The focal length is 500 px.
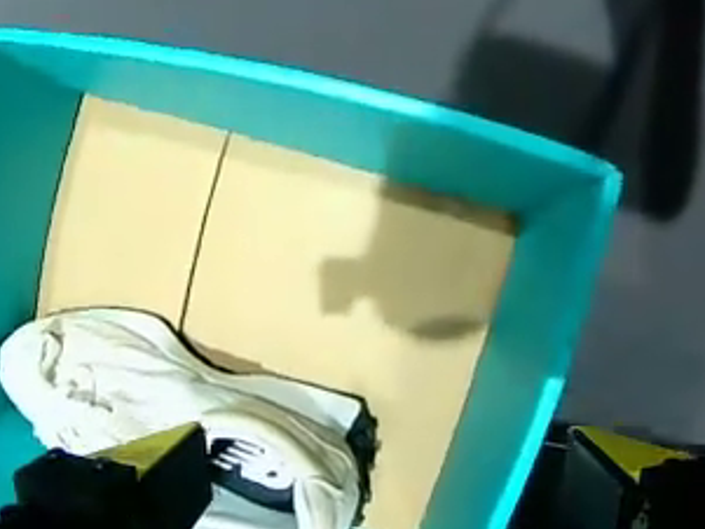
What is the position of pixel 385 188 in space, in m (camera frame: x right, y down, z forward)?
(0.022, -0.051, 0.332)

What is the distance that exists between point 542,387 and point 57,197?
1.261ft

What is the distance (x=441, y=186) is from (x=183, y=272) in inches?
7.62

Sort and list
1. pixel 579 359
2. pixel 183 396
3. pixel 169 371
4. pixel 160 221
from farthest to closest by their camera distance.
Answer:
pixel 160 221 → pixel 579 359 → pixel 169 371 → pixel 183 396

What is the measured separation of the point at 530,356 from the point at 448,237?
123mm

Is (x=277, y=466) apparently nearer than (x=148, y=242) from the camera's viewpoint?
Yes

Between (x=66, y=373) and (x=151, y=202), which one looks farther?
(x=151, y=202)

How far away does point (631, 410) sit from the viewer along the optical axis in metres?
0.325

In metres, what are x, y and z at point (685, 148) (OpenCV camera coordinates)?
(0.250, -0.088, 0.308)

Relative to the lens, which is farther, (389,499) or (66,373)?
(389,499)

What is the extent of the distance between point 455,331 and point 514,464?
5.44 inches

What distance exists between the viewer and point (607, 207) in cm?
18.7

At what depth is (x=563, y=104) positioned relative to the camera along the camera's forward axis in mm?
318

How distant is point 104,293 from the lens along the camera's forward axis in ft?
1.182

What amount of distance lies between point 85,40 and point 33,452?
0.293 meters

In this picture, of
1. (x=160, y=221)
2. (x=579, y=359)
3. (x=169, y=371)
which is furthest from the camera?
(x=160, y=221)

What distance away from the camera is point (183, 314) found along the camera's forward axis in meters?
0.354

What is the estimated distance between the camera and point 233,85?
22.1 cm

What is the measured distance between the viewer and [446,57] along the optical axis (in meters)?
0.325

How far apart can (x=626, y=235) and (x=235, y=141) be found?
29.0 centimetres

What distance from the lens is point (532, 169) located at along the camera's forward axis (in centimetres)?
21.3

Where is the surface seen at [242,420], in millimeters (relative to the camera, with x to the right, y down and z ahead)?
(-63, 87, 266)

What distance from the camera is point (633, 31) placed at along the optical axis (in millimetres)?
307
